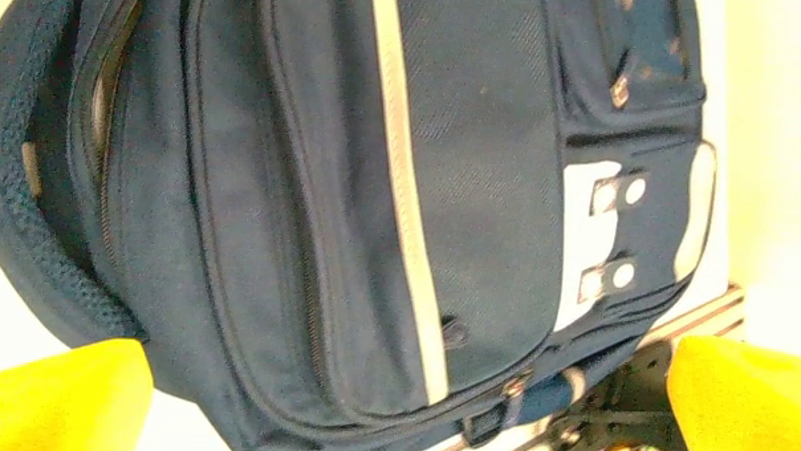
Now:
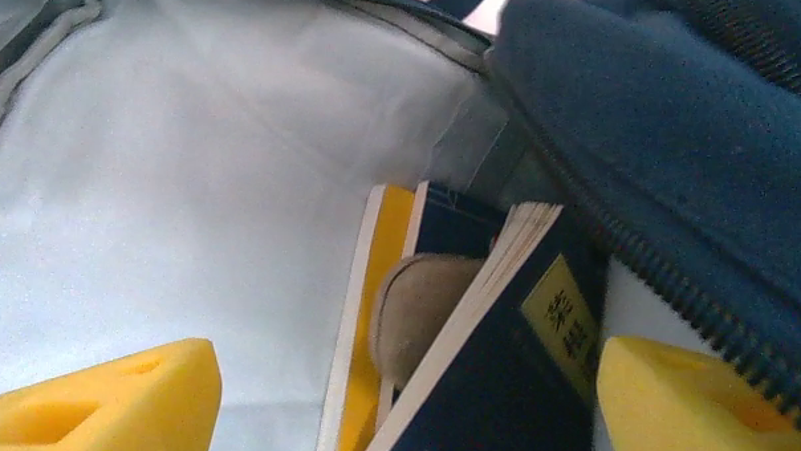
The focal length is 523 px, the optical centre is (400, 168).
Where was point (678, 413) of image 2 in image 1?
on the gripper
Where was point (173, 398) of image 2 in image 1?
on the gripper
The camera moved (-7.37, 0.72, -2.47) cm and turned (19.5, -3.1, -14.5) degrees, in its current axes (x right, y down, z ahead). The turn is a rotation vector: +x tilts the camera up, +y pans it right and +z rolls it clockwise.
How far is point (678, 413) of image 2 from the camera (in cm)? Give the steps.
Same point in image 1: it moves with the camera, so can't triangulate
Depth ≈ 6.8 cm
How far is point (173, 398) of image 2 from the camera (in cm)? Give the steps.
Same point in image 1: it moves with the camera, so can't triangulate
Depth ≈ 7.7 cm
